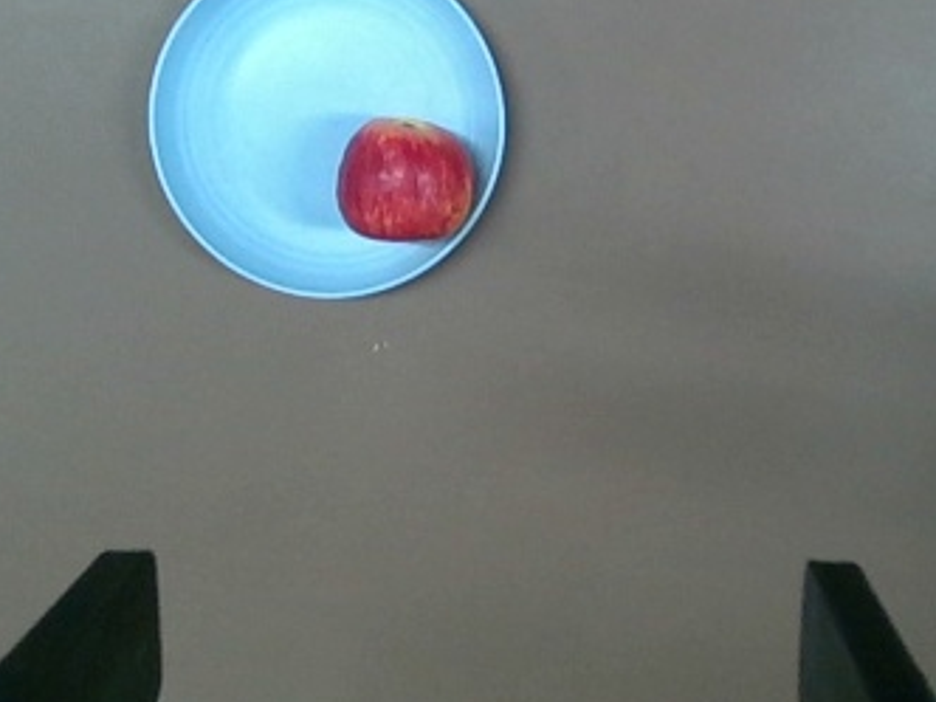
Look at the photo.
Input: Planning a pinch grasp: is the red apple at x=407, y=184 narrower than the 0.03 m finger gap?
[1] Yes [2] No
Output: [2] No
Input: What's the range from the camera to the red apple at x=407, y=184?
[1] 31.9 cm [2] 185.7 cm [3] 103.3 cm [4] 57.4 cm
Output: [4] 57.4 cm
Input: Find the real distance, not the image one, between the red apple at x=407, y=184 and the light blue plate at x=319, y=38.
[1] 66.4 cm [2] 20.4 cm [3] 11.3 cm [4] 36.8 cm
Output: [3] 11.3 cm
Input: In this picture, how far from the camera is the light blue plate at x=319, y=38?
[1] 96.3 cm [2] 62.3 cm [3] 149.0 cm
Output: [2] 62.3 cm
